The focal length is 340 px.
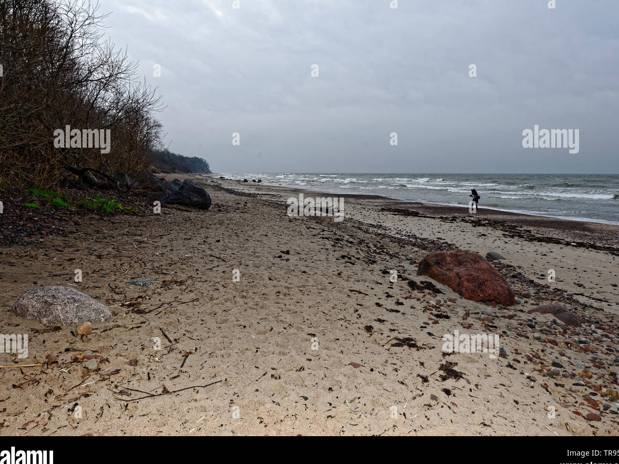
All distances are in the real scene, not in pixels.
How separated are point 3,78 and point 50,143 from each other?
4746 mm

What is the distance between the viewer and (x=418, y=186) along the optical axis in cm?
5204

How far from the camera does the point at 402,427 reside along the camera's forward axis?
2.90 meters

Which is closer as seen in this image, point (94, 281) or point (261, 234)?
point (94, 281)

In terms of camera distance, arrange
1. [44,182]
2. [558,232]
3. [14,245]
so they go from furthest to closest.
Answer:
[558,232]
[44,182]
[14,245]

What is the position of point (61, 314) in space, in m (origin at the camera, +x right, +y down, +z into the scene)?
(-2.98, 0.99, 4.09)

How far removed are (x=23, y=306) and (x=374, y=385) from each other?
4295 mm

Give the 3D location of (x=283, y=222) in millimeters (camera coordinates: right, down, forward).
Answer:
(-998, -360, 12889)

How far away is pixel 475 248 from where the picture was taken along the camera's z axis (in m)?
11.8

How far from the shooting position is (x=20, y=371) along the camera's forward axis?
10.7 ft

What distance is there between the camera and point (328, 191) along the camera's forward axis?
144 ft

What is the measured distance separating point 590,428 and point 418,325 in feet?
7.18

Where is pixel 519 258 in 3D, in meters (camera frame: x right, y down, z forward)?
(6.67, 0.85, 10.54)

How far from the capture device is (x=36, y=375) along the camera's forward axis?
10.5ft

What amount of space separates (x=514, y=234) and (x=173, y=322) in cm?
1487

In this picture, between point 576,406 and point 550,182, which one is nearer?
point 576,406

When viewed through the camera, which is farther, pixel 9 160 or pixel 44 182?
pixel 44 182

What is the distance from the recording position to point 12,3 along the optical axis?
801cm

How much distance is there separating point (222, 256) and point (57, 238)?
3694 mm

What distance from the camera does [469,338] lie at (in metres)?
4.60

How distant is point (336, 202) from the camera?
90.2 ft

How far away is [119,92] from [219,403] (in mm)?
15249

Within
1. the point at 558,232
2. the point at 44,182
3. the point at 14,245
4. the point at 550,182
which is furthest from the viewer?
the point at 550,182
